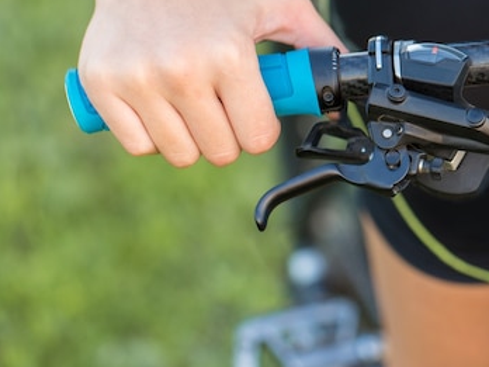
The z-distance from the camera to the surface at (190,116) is 33 inches.
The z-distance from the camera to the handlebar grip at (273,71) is 33 inches.
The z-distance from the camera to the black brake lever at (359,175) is 32 inches.
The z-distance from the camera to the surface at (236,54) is 32 inches.
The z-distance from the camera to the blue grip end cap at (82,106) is 33 inches.
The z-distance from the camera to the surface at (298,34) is 35 inches.
